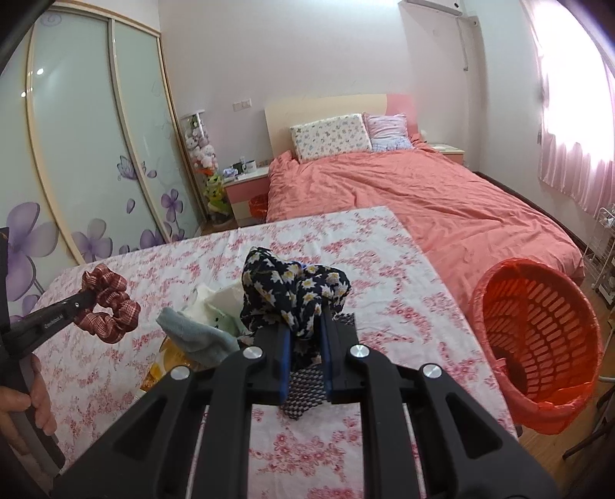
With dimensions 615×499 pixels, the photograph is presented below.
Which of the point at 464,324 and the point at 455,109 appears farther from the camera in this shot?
the point at 455,109

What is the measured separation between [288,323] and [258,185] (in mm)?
2027

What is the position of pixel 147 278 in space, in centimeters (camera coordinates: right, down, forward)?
(-33.7, 5.8, 41.7)

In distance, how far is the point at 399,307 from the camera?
0.898 ft

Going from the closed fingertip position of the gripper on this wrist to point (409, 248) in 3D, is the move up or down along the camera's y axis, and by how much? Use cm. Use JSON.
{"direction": "up", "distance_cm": 4.1}

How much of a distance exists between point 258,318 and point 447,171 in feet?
5.72

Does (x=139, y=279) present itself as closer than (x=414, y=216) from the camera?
Yes

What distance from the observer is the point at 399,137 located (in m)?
1.95

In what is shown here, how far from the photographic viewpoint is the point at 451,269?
634mm

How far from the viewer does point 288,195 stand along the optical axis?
1.37 m

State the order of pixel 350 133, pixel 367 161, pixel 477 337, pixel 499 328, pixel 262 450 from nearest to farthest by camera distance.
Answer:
1. pixel 262 450
2. pixel 477 337
3. pixel 499 328
4. pixel 367 161
5. pixel 350 133

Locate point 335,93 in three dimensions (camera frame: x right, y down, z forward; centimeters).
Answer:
(28.5, -154.3, 193.3)

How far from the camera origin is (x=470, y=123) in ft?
6.92

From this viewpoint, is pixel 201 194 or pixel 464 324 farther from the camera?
pixel 201 194

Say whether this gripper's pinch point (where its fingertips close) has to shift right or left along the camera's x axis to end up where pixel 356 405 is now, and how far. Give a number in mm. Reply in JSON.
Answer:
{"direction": "right", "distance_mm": 46}

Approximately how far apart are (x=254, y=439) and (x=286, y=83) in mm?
2446

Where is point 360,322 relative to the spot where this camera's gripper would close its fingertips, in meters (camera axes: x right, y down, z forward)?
(0.063, 0.049, 0.137)

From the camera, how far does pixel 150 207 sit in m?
1.47

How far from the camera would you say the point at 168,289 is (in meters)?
0.37

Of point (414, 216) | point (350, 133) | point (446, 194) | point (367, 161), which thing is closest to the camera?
point (414, 216)

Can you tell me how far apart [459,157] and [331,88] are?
150.3 cm

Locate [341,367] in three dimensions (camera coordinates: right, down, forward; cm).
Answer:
(1.2, 3.8, 7.0)

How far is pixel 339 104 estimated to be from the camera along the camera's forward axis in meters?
1.93

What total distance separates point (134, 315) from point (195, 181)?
2.39 m

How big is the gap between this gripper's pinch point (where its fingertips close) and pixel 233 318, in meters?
0.16

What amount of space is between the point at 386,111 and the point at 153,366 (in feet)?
8.29

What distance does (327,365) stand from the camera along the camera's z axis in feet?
0.24
